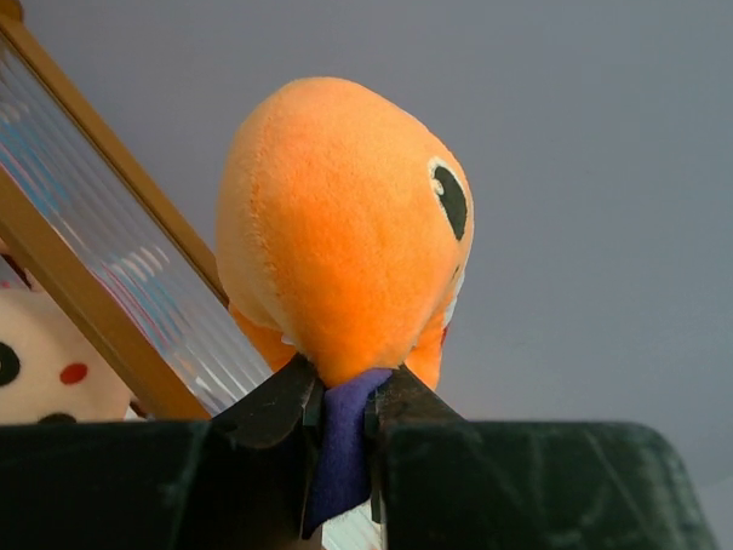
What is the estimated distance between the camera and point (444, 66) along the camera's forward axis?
36.4 centimetres

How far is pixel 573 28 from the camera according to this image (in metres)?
0.350

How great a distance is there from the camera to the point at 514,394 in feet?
2.066

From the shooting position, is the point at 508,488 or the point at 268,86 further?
the point at 268,86

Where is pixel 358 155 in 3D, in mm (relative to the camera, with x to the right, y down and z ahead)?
(-2, -28, 112)

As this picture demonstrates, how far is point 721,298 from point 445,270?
0.563 meters

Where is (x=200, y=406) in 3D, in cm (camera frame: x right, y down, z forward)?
(-8.5, 6.7, 24.1)

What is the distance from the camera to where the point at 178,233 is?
0.304 metres

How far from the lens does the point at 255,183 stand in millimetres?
108

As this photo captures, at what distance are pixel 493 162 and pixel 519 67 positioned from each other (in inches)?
3.15

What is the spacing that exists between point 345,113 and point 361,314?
2.00 inches

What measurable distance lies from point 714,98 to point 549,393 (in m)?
0.391

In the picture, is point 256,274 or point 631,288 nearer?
point 256,274

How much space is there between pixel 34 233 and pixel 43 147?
0.252 feet

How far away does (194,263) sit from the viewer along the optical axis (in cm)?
30.2

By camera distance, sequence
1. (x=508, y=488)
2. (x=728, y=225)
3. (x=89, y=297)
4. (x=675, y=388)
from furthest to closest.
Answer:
1. (x=675, y=388)
2. (x=728, y=225)
3. (x=89, y=297)
4. (x=508, y=488)

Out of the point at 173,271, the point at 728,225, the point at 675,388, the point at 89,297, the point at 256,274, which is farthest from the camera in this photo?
the point at 675,388

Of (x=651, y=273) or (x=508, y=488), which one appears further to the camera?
(x=651, y=273)

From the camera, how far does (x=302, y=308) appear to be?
0.346 feet

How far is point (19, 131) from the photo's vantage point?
0.901ft

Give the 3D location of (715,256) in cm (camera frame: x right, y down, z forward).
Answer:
(36.7, -2.0, 49.0)

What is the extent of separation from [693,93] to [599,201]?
111 mm

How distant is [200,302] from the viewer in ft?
0.963
